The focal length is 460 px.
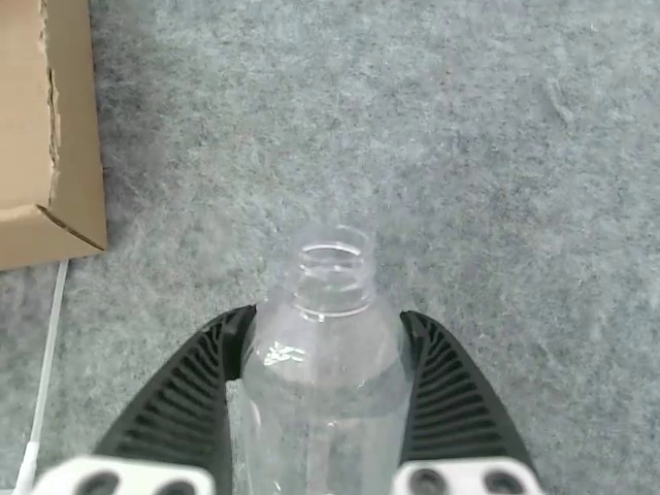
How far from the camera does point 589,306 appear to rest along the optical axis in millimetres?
216

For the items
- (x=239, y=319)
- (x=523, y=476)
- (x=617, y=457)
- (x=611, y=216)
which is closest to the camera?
(x=523, y=476)

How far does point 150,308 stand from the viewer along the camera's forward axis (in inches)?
8.08

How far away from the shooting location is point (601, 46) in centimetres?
26.9

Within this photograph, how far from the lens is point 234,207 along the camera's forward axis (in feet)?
0.733

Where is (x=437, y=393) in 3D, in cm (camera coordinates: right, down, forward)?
(2.1, 3.1, 9.9)

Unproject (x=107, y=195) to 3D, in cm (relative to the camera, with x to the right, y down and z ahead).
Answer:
(-11.1, -2.6, 22.3)

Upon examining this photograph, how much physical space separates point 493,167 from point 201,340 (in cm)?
17.9

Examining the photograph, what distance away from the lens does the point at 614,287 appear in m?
0.220

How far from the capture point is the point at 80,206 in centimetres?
18.9

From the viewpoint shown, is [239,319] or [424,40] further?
[424,40]

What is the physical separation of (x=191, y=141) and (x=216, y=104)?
0.081 ft

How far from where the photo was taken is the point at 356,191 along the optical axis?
230mm

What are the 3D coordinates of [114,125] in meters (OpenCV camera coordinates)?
(-0.114, -0.063, 0.237)

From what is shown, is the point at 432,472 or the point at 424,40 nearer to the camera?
the point at 432,472

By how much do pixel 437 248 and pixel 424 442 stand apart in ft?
0.472

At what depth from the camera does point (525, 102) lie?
253mm

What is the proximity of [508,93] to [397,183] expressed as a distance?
0.278ft

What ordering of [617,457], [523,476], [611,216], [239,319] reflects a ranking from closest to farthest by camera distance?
[523,476], [239,319], [617,457], [611,216]

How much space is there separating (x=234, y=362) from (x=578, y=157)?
0.209 meters

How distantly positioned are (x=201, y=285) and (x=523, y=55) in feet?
0.706

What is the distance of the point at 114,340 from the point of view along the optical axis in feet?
0.656
